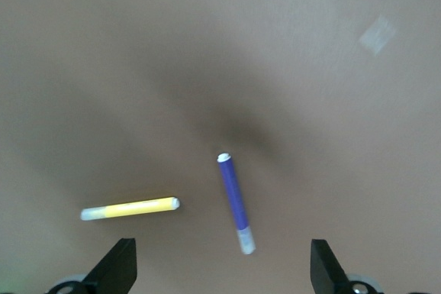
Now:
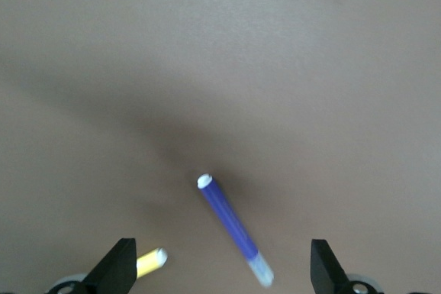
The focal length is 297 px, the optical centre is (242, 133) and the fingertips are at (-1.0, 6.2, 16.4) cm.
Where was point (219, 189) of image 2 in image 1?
[233, 168]
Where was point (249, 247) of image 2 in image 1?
[242, 219]
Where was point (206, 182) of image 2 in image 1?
[224, 159]
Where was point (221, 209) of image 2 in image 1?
[229, 182]
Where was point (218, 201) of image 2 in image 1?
[229, 176]
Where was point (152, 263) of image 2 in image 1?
[167, 206]
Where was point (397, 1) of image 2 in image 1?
[423, 62]
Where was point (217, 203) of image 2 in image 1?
[228, 177]
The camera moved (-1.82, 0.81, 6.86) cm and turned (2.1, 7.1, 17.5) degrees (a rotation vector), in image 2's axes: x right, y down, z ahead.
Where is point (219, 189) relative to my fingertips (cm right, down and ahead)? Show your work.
In image 1: (233, 168)
Lens distortion: small, but the parallax is too slight for a reliable depth
Depth: about 27.9 cm
Right of the camera = (x - centre x) * depth / focal length = (219 - 242) * 27.9 / 297 = -2.2 cm
Down from the camera = (y - centre y) * depth / focal length = (189 - 133) * 27.9 / 297 = 5.3 cm
From the fingertips = (right, down, depth) - fingertips = (-2.2, 5.3, 27.9) - (-1.0, 6.2, 16.4) = (-1.2, -0.9, 11.5) cm
Between the fingers? no
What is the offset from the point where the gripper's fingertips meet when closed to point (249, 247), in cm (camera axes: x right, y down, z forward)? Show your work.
In image 1: (242, 219)
Lens distortion: small
Without the rotation = (242, 219) rotated by (-2.1, -7.1, -17.5) degrees = (233, 233)
Parallax in x = 233 - 249 = -16 px
Pixels from centre = 233 - 242 = -9 px
Depth = (focal length * move right - pixels from centre * move ahead) / parallax = (297 * (-1.82) - (-9) * 6.86) / (-16) = (-540.54 - (-61.74)) / (-16) = -478.8 / (-16) = 29.9 cm
Right of the camera = (x - centre x) * depth / focal length = (249 - 242) * 29.9 / 297 = 0.7 cm
Down from the camera = (y - centre y) * depth / focal length = (247 - 133) * 29.9 / 297 = 11.5 cm
From the fingertips = (right, down, depth) - fingertips = (0.7, 11.5, 29.9) - (-1.0, 6.2, 16.4) = (1.7, 5.3, 13.5) cm
Between the fingers? no
